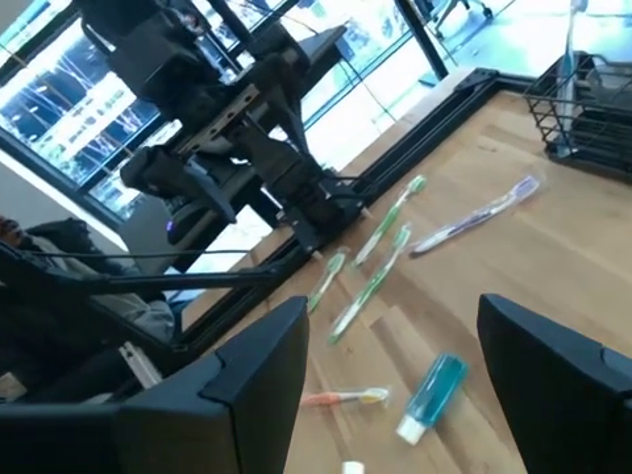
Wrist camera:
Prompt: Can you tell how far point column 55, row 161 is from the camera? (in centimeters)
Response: The camera is 345.2 cm from point column 55, row 161.

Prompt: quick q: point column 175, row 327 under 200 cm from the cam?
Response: Yes

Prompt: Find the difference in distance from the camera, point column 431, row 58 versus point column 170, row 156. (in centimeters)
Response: Looks like 228.8 cm.

